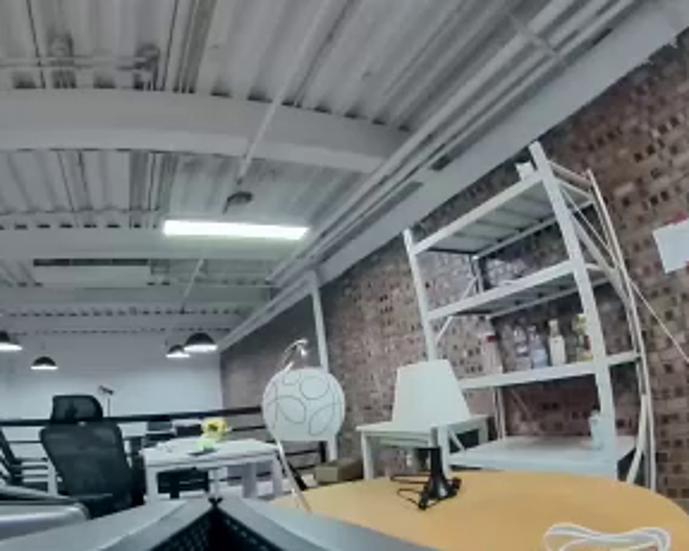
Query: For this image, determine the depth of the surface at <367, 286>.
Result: The z-distance from the camera to the surface at <367, 286> is 347.0 cm.
